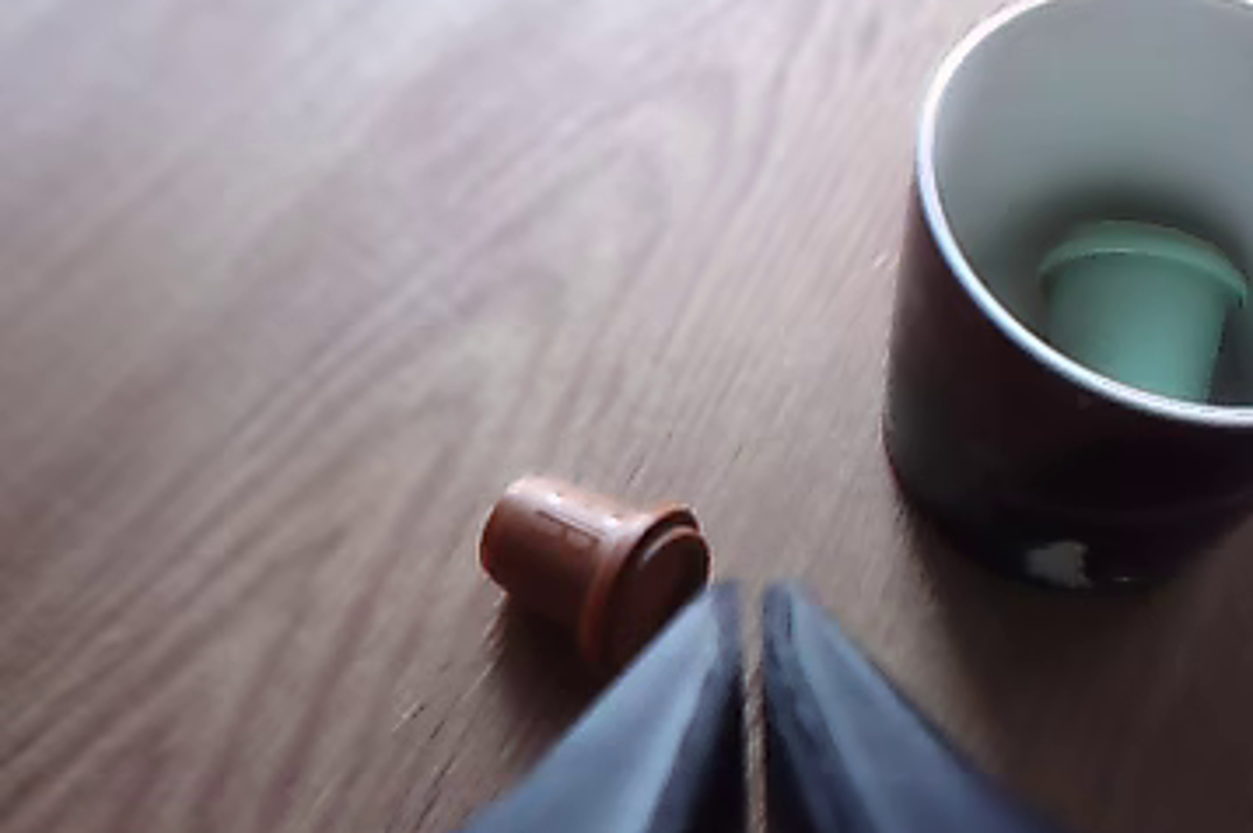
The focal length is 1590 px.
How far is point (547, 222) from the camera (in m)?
0.326
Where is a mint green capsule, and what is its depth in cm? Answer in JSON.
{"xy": [1139, 302], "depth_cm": 27.5}
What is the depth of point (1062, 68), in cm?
27.0
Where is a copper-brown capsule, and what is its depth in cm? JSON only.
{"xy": [593, 565], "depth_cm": 25.8}
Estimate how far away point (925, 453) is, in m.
0.273
